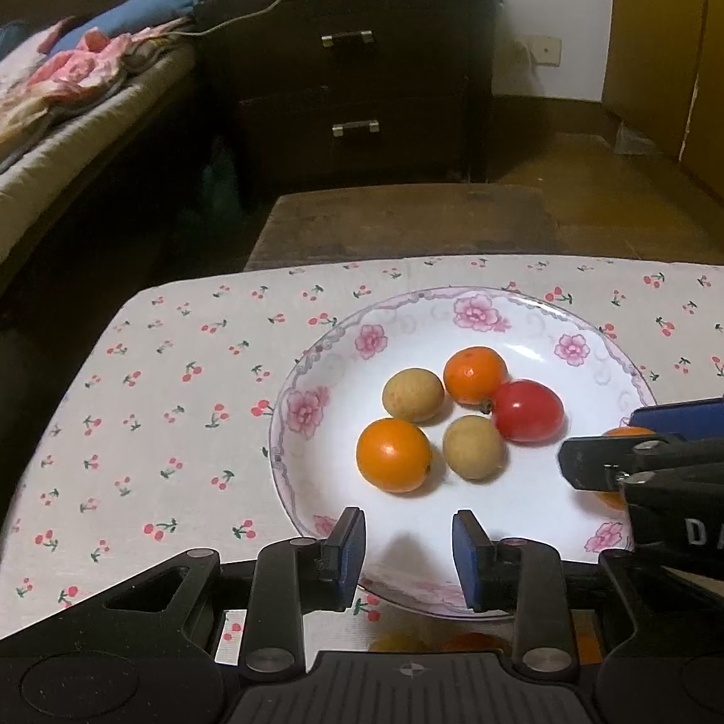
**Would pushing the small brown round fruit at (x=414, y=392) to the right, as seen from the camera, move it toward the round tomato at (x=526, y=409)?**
Yes

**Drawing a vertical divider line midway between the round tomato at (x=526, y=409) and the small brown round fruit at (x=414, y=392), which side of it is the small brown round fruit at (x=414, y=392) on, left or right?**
Left

